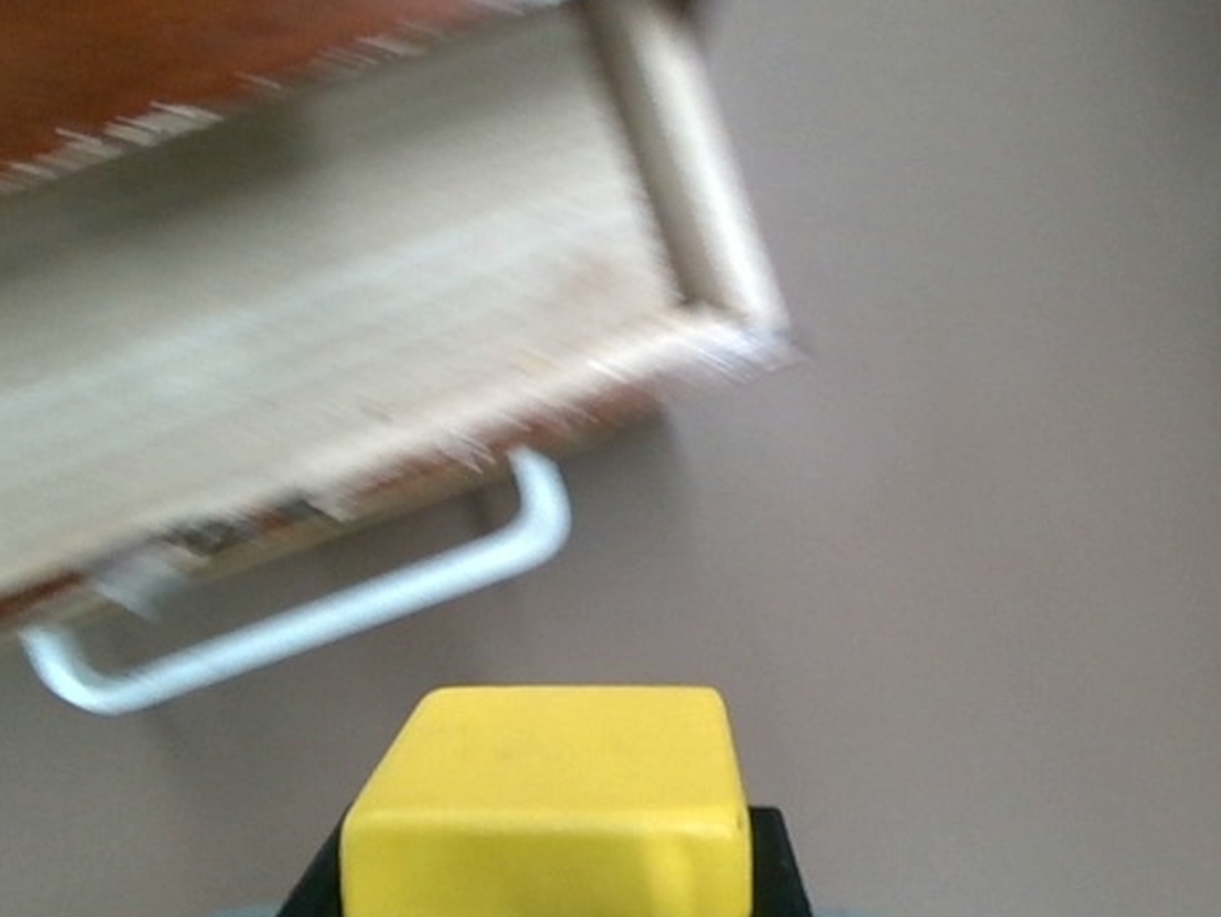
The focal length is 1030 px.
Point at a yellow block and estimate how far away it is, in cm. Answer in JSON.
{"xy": [545, 841], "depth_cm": 12.8}
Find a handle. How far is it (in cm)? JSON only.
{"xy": [535, 537], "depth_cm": 44.5}
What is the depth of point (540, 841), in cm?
12.8
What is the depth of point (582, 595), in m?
0.474
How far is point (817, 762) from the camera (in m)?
0.485
